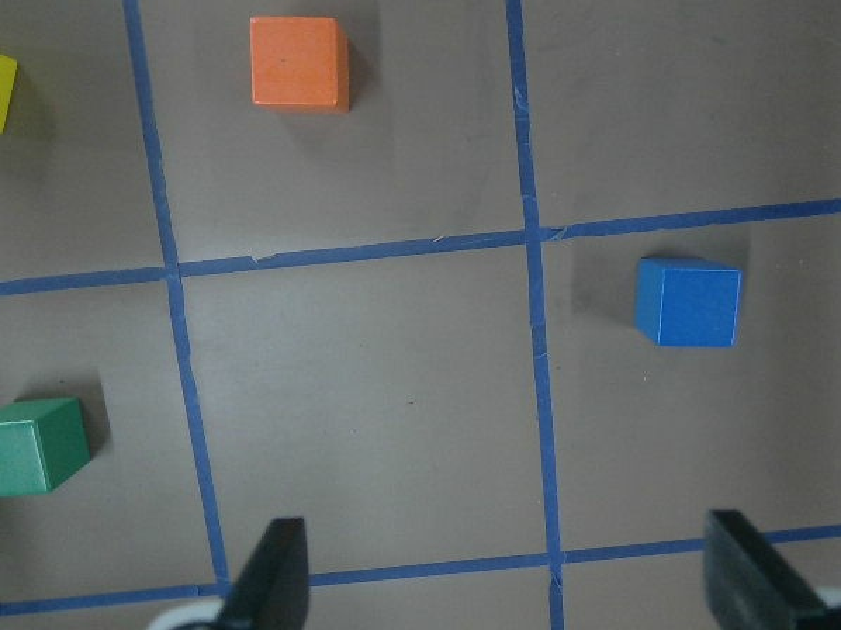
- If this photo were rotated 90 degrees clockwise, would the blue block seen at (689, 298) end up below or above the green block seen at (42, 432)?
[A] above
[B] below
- [B]
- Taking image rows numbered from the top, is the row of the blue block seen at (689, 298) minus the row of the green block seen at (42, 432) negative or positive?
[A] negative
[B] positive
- [A]
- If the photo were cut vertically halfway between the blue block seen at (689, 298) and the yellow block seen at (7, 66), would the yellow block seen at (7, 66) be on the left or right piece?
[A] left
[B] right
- [A]
